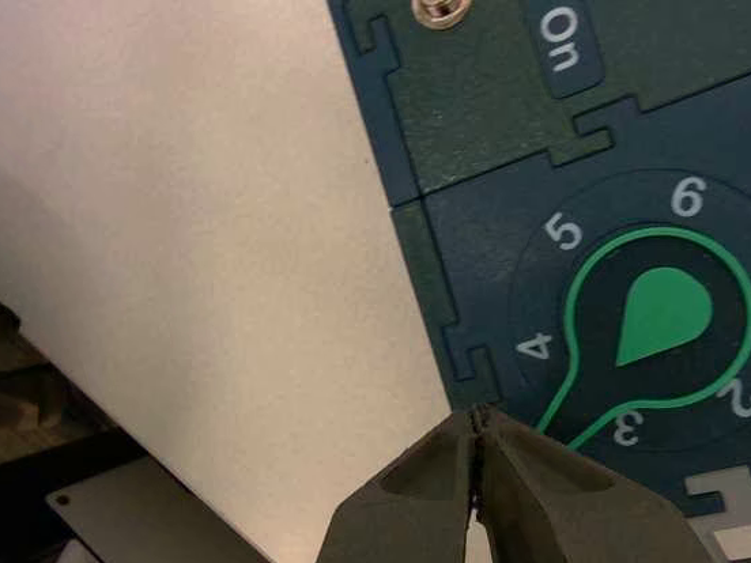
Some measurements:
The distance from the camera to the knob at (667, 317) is 13.2 cm.
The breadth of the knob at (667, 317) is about 2.0 cm.
